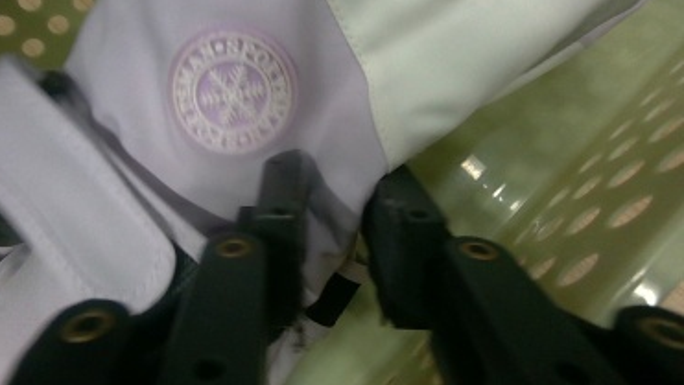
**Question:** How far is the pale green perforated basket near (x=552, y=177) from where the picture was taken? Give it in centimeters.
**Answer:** 14.1

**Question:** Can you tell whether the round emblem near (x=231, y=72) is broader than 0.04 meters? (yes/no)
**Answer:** No.

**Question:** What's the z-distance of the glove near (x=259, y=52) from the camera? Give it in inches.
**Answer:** 3.4

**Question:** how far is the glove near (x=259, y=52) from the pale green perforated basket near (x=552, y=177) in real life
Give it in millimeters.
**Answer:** 116

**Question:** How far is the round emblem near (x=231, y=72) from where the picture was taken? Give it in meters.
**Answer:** 0.088

